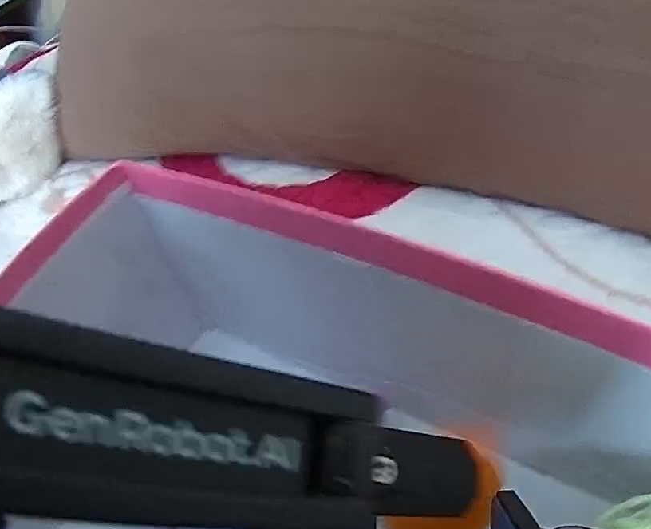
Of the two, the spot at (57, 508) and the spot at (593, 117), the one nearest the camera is the spot at (57, 508).
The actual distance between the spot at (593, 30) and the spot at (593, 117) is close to 40 mm.
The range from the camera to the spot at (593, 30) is 215 mm.
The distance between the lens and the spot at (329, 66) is 300 mm.
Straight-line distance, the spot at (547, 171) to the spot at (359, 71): 106 mm.
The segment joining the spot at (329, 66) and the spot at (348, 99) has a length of 20 mm.
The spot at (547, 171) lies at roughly 270 mm from the camera.
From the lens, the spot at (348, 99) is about 305 mm away.
